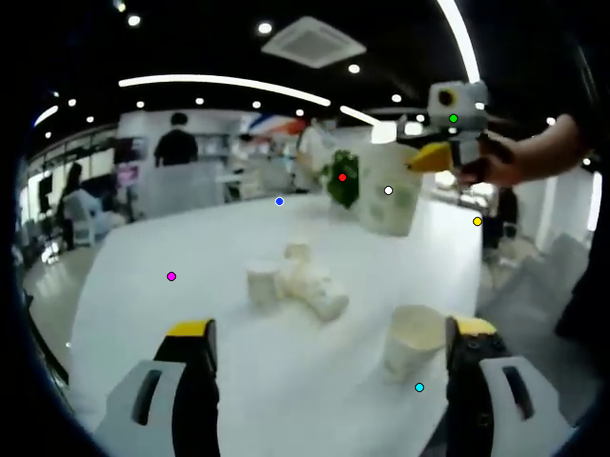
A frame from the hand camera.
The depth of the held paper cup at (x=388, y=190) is 16.7 cm.
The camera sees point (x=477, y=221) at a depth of 114.9 cm.
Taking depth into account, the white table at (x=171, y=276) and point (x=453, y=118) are 59.6 cm apart.
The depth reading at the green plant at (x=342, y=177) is 80.9 cm.
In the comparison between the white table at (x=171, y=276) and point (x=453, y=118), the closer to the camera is point (x=453, y=118).
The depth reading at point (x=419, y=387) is 18.2 cm.
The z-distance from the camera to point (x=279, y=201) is 118.9 cm.
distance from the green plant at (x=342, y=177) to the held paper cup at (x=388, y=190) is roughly 67.1 cm
